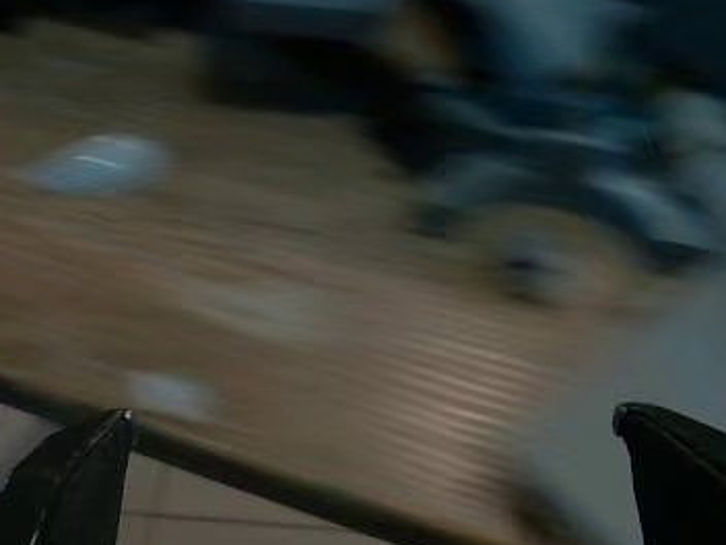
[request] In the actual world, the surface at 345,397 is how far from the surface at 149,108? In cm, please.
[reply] 12.0 centimeters
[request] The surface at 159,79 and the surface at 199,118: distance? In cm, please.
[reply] 2.7 centimeters
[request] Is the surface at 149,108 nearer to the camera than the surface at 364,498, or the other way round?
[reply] the surface at 364,498
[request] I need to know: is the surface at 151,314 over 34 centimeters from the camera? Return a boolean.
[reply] false
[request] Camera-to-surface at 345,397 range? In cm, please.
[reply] 15.5 centimeters
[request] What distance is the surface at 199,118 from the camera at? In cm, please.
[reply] 23.4 centimeters
